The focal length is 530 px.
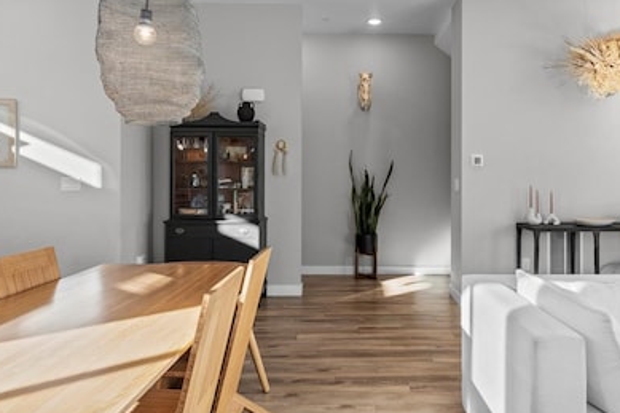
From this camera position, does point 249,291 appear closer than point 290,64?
Yes

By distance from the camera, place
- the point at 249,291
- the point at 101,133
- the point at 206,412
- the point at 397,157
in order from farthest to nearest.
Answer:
1. the point at 397,157
2. the point at 101,133
3. the point at 249,291
4. the point at 206,412

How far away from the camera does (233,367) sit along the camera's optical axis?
204 centimetres

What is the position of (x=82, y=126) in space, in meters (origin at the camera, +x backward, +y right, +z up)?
(-4.44, -1.84, 0.66)

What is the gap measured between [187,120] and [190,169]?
45 centimetres

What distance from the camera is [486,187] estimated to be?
4573 mm

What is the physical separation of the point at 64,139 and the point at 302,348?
258cm

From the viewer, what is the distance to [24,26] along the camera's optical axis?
14.4 ft

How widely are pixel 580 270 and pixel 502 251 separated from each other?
2.36ft

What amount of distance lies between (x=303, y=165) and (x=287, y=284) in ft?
5.34

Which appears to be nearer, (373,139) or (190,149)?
(190,149)

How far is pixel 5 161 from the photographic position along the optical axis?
4465mm

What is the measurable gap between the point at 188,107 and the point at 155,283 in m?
0.85

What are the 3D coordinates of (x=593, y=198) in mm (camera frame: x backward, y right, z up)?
(-4498, 2548, 71)

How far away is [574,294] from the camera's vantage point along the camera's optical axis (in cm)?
215

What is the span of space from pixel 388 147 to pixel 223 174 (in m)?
2.13

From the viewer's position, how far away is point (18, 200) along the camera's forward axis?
450 cm

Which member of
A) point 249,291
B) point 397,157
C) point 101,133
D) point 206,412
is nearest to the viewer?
point 206,412

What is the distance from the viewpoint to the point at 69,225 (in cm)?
450

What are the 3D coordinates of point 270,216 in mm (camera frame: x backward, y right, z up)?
(-5157, -370, -82)

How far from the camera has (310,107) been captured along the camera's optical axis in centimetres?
617

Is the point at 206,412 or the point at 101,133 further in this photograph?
the point at 101,133

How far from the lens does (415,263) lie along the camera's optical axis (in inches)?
243
